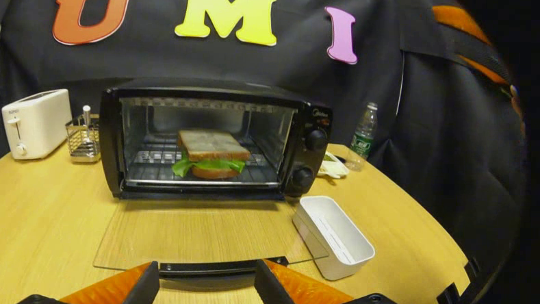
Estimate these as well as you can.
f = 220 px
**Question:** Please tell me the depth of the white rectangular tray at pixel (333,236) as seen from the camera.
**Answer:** Roughly 12.5 in.

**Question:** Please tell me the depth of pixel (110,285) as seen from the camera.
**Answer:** Roughly 2.9 in.

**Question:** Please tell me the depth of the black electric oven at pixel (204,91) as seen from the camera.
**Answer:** Roughly 10.1 in.

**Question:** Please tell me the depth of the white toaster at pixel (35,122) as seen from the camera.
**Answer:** Roughly 10.1 in.

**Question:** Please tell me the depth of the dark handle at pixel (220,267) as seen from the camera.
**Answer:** Roughly 7.3 in.

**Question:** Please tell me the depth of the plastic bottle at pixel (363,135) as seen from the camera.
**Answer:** Roughly 21.7 in.

